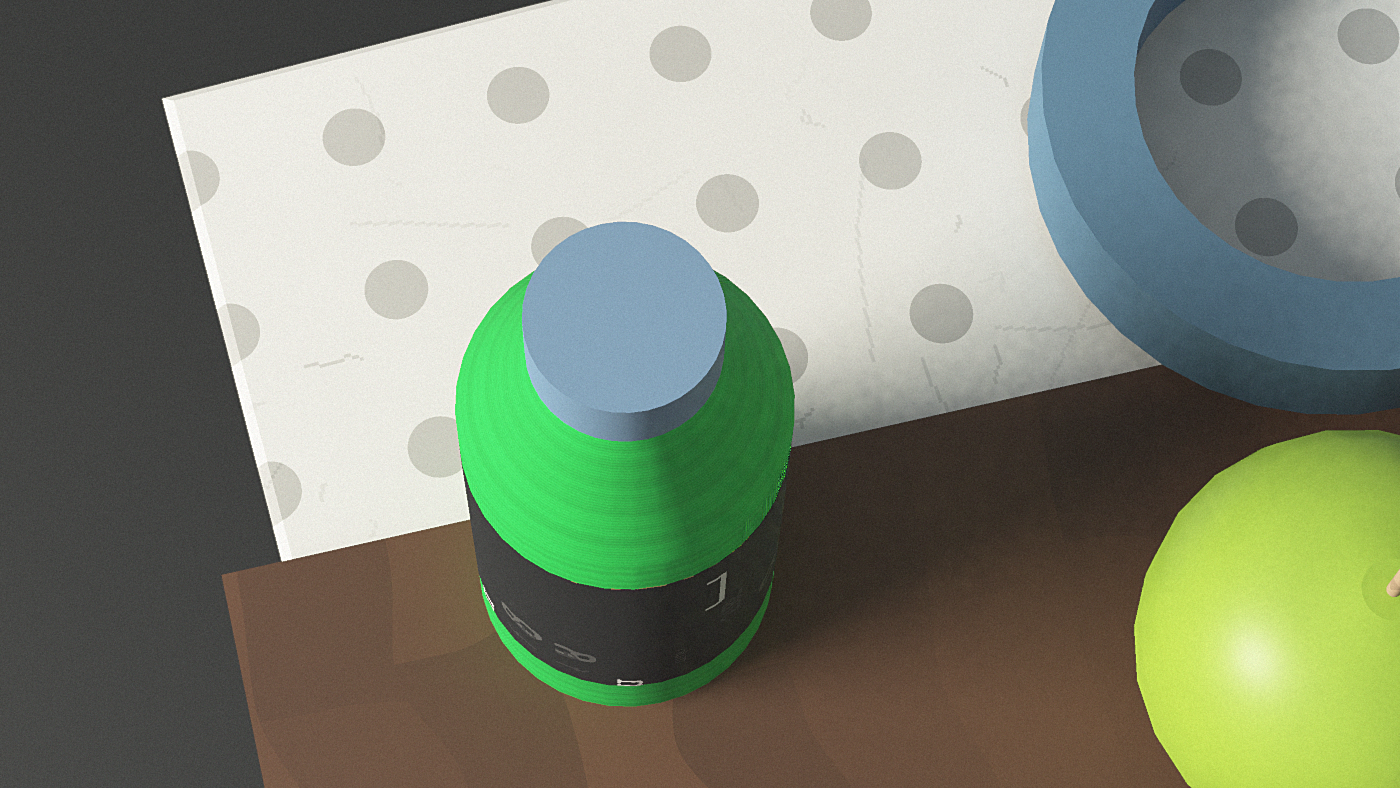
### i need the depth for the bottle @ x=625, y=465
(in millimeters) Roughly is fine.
506 millimeters.

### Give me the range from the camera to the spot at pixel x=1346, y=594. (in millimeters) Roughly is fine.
543 millimeters.

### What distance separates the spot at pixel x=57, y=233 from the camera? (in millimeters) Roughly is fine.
1284 millimeters.

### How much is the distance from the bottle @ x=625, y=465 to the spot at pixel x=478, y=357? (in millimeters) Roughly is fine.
34 millimeters.

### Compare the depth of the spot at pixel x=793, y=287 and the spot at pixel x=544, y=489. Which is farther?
The spot at pixel x=793, y=287.

